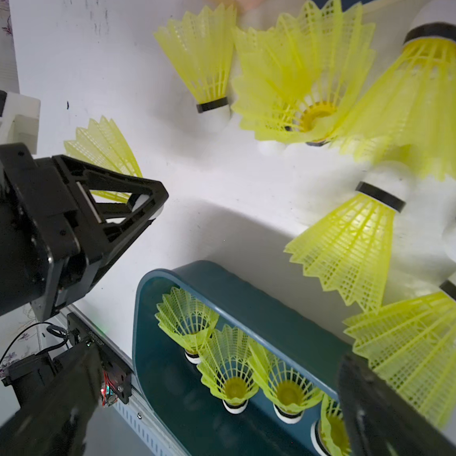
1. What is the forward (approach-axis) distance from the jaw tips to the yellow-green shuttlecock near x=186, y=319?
5.7 inches
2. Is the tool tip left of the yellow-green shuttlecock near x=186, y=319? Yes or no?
No
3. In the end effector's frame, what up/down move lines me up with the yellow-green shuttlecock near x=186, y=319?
5.1 inches down
